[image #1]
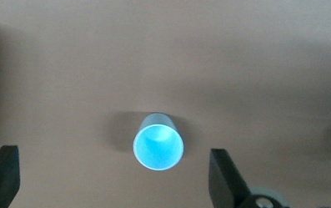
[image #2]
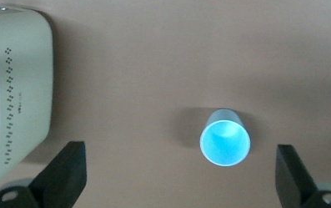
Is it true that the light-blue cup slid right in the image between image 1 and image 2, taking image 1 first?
yes
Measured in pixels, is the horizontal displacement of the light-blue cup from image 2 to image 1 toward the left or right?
left
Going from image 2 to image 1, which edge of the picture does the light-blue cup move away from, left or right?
right
